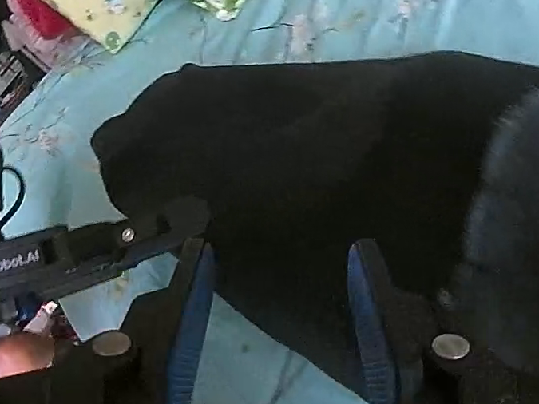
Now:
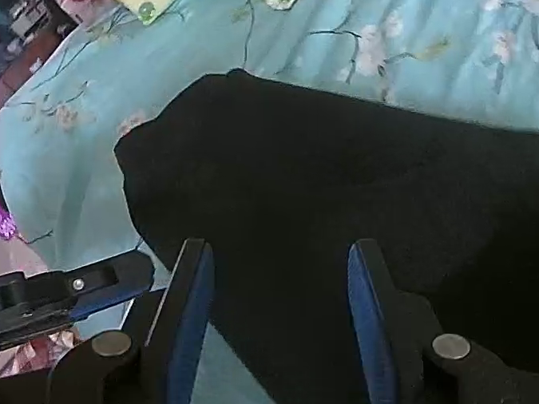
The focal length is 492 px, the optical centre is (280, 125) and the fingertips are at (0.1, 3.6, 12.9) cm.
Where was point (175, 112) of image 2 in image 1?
[141, 103]
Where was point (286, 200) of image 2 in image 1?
[231, 146]
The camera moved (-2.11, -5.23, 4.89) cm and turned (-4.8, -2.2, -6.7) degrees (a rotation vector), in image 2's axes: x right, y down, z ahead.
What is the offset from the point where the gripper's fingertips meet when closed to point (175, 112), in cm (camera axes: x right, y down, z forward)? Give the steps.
In image 1: (141, 103)
Lens distortion: small
With the camera's turn undone = (141, 103) rotated by (4.8, 2.2, 6.7) degrees = (166, 47)
Parallax in y = 47 - 112 = -65 px
Pixels from centre = 47 - 125 = -78 px
Depth = (focal length × move down - pixels from centre × move ahead) / parallax = (492 × (-5.23) - (-78) × 4.89) / (-65) = (-2573.16 - (-381.42)) / (-65) = -2191.74 / (-65) = 33.7 cm
Right of the camera ≈ -7.4 cm
Down from the camera ≈ -0.9 cm
Offset = (right, down, depth) - fingertips = (-7.4, -0.9, 33.7) - (0.1, 3.6, 12.9) = (-7.5, -4.5, 20.8) cm
Is that point where the fingertips would close? no
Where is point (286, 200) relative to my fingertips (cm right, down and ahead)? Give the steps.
In image 1: (231, 146)
Lens distortion: small
With the camera's turn undone = (231, 146) rotated by (4.8, 2.2, 6.7) degrees = (250, 100)
Parallax in y = 100 - 200 = -100 px
Pixels from centre = 100 - 125 = -25 px
Depth = (focal length × move down - pixels from centre × move ahead) / parallax = (492 × (-5.23) - (-25) × 4.89) / (-100) = (-2573.16 - (-122.25)) / (-100) = -2450.91 / (-100) = 24.5 cm
Right of the camera = (x - centre x) × depth / focal length = (286 - 280) × 24.5 / 492 = 0.3 cm
Down from the camera = (y - centre y) × depth / focal length = (200 - 125) × 24.5 / 492 = 3.7 cm
Offset = (right, down, depth) - fingertips = (0.3, 3.7, 24.5) - (0.1, 3.6, 12.9) = (0.2, 0.1, 11.6) cm
Is that point where the fingertips would close? no
